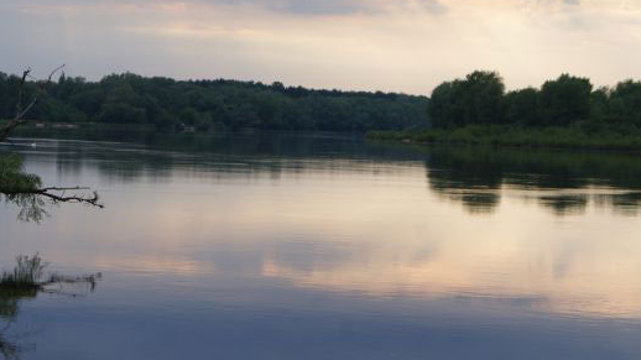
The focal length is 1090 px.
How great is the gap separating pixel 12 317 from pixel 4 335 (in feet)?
4.73

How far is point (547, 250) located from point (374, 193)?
66.5 feet

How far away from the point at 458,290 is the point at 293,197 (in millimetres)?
23131

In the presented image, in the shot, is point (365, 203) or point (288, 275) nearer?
point (288, 275)

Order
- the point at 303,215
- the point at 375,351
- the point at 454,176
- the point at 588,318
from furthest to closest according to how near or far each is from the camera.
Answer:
the point at 454,176, the point at 303,215, the point at 588,318, the point at 375,351

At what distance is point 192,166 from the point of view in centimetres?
6889

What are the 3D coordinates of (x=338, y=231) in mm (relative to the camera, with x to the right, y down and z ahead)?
(580, 1683, 35506)

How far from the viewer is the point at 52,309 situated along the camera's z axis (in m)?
21.1

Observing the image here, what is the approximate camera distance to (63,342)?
18.7m

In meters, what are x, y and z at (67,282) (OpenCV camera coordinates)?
(-5.62, 2.28, 24.19)

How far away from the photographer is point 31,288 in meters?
23.2

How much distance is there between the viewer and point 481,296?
24571 mm

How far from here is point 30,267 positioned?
2576cm

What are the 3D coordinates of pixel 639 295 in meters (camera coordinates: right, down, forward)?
(7.39, 2.67, 25.64)

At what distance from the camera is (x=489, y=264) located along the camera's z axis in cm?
2979

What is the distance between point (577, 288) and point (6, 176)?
14240 mm

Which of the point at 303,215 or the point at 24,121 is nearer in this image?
the point at 24,121

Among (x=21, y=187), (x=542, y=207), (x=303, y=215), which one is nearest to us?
(x=21, y=187)

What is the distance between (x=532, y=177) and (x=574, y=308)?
47841mm

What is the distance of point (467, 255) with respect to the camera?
31.3m

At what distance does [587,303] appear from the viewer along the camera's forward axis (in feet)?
79.5

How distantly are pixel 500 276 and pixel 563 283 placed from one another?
1616 mm

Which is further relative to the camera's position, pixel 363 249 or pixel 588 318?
pixel 363 249
